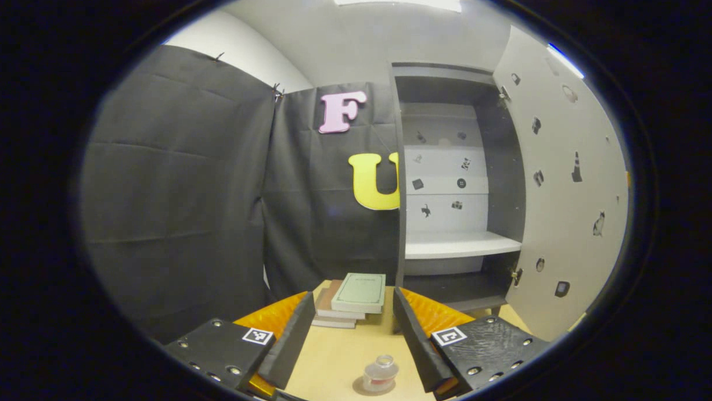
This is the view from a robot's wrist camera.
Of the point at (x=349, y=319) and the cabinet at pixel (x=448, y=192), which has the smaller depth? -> the point at (x=349, y=319)
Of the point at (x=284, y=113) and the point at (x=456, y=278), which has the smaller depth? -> the point at (x=456, y=278)
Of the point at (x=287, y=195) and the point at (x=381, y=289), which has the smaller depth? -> the point at (x=381, y=289)
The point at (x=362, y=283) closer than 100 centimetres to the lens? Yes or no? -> yes
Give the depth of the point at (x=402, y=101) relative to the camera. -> ~72.0 centimetres
